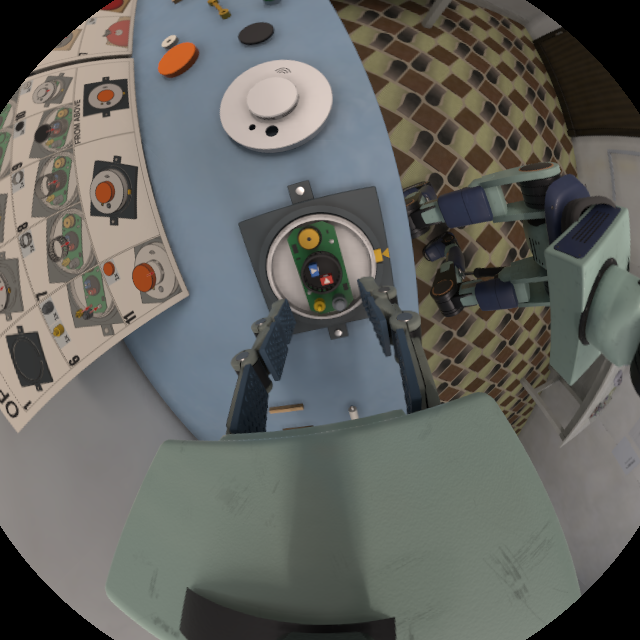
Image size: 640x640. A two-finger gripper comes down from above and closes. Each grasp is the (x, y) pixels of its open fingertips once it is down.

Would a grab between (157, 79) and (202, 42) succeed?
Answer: Yes

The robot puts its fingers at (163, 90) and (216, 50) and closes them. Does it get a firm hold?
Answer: No

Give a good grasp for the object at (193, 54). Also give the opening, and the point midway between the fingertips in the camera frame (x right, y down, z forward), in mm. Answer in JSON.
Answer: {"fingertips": [[158, 81], [202, 42]], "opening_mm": 79, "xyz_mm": [-182, -336, 113]}

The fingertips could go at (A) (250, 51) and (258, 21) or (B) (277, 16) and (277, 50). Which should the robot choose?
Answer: A

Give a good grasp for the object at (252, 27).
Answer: [[231, 45], [283, 27]]

